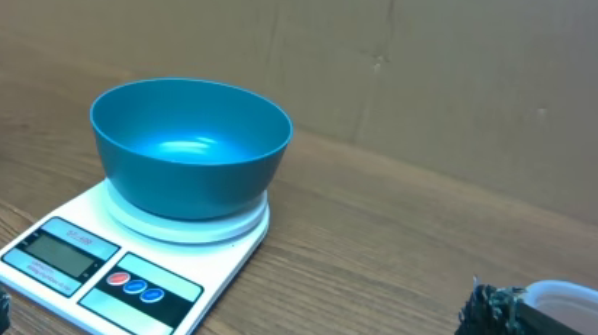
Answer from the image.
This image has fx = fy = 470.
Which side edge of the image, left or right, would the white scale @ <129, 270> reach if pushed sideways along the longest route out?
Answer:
right
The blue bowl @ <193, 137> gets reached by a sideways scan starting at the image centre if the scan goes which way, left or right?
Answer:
left
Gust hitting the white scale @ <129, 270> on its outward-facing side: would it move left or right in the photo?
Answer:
right
